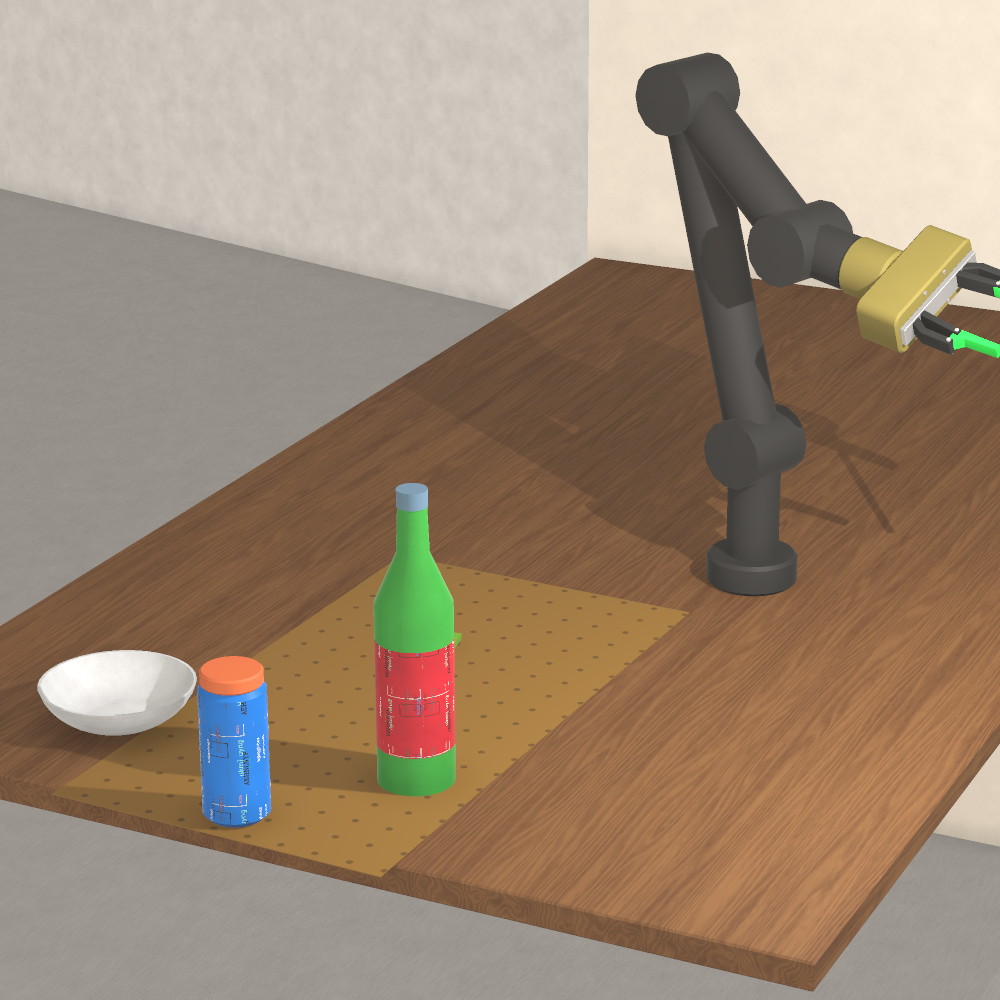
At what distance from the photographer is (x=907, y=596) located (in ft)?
10.723

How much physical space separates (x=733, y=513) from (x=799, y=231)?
36.3 cm

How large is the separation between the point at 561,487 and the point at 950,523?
1.556 feet

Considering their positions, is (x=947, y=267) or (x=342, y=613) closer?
(x=947, y=267)

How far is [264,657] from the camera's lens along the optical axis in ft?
10.233

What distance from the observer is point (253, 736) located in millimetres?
2723

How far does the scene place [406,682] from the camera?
277.2 centimetres

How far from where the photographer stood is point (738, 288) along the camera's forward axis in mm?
3201

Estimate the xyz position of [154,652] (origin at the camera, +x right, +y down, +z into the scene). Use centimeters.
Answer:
(-35.6, 15.7, 303.0)

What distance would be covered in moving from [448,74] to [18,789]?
4.403 m

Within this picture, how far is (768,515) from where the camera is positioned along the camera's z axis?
3259 millimetres

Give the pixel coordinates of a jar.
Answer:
[234,741]

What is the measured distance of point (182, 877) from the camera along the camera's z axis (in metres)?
4.461

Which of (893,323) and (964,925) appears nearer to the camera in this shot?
(893,323)

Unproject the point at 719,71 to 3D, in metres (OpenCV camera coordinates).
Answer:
(0.237, -0.463, 3.176)

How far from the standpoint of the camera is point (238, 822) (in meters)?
2.747

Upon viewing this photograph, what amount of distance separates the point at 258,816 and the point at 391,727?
0.501 ft

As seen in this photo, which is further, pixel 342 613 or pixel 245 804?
pixel 342 613
